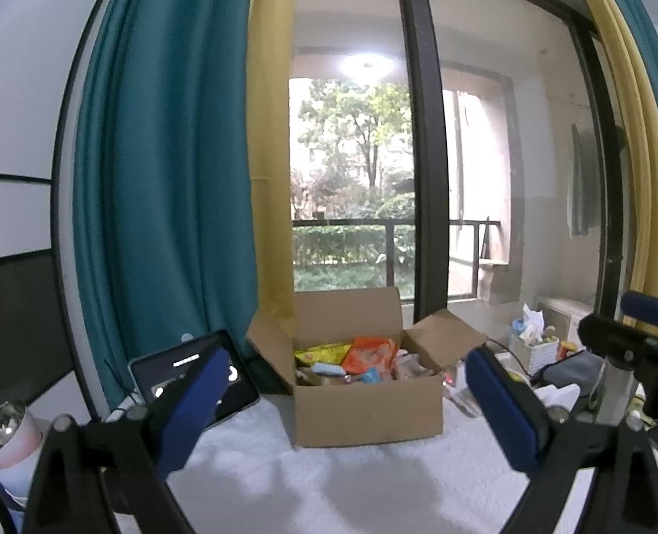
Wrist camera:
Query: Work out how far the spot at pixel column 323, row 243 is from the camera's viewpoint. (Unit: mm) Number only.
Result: 760
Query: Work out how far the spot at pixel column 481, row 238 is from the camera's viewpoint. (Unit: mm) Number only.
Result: 791
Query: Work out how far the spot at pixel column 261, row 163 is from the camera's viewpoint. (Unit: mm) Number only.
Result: 544
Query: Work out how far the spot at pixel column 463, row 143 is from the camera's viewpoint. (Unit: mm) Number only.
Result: 723
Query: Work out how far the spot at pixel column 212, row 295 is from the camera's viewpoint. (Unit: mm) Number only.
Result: 594
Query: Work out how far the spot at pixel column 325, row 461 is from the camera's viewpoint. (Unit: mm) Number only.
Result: 442
